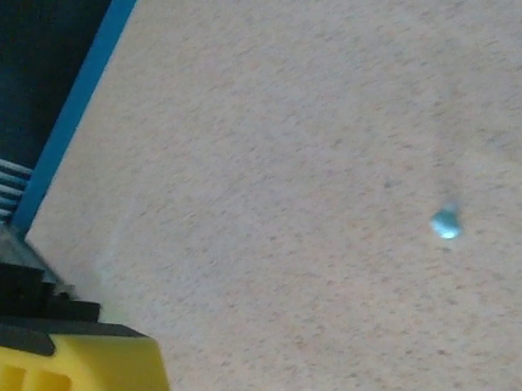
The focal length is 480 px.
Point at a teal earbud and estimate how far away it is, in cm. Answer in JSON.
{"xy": [446, 224], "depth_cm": 34.1}
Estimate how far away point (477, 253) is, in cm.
33.8
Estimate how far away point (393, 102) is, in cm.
39.5
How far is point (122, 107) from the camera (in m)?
0.608
